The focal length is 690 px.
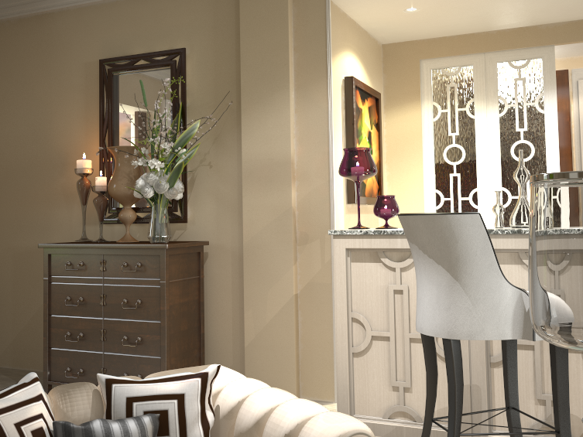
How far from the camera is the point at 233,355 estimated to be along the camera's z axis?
3735mm

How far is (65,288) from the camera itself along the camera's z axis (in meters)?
3.62

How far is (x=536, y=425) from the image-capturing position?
9.09 feet

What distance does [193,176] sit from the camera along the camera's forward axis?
382 centimetres

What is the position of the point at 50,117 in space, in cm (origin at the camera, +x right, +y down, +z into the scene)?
(-152, -63, 421)

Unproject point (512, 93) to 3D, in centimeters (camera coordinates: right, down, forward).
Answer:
(135, -76, 424)

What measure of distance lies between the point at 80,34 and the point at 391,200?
226cm

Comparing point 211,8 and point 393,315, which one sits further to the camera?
point 211,8

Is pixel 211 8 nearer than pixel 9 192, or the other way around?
pixel 211 8

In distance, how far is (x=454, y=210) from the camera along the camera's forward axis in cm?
438

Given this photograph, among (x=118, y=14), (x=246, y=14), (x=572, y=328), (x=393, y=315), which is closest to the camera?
(x=572, y=328)

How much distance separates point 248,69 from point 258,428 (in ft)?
8.22

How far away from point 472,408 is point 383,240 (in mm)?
755

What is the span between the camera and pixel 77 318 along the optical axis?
11.8 feet

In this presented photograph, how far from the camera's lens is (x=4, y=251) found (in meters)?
4.35

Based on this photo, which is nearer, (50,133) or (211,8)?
(211,8)

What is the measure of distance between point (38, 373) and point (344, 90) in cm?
252

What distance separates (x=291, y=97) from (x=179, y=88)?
0.72 m

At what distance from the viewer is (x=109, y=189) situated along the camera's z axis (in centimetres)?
369

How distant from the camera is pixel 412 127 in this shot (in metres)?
4.45

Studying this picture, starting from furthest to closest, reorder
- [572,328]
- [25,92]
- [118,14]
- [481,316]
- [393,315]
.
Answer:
[25,92] > [118,14] > [393,315] > [481,316] > [572,328]

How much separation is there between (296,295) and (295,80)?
1.13m

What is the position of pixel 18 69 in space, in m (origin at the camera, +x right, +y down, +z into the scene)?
(-1.77, -0.96, 4.31)
